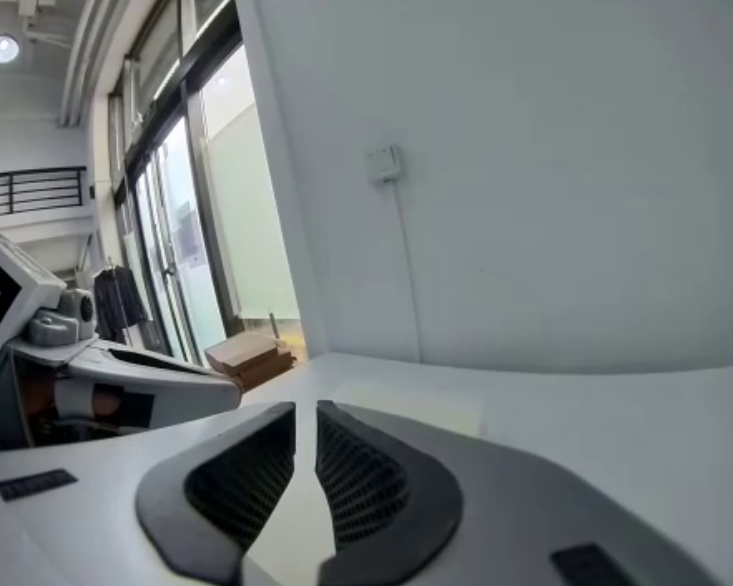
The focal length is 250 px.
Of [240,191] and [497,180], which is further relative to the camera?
[240,191]

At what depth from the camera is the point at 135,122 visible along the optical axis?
1462 millimetres

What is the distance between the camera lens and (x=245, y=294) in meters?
1.42

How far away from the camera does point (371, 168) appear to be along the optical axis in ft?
1.92

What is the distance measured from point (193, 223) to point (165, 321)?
142.7 centimetres

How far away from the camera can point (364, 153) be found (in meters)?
0.58

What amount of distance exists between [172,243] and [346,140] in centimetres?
195.4

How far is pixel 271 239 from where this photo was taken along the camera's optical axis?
118.1 cm

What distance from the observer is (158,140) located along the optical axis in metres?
1.52

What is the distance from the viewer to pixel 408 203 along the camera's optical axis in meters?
0.59

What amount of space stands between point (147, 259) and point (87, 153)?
2970mm

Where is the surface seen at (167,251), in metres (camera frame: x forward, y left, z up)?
(1.716, 1.714, 0.355)

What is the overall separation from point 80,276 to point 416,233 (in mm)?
5255

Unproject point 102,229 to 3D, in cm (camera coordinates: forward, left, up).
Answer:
(219.3, 360.2, 86.4)

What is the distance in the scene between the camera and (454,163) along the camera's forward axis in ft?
1.73

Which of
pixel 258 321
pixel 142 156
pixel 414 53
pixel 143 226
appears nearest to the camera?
pixel 414 53

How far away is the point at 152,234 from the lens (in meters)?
1.79

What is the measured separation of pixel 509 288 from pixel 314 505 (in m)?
0.54

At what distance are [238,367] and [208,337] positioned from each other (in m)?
1.40

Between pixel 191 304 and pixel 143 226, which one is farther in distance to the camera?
pixel 143 226

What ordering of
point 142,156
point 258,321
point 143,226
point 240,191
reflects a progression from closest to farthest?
1. point 240,191
2. point 258,321
3. point 142,156
4. point 143,226

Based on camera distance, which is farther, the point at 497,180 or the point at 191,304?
the point at 191,304

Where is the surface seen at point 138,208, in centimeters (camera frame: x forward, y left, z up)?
(199.2, 252.7, 96.7)
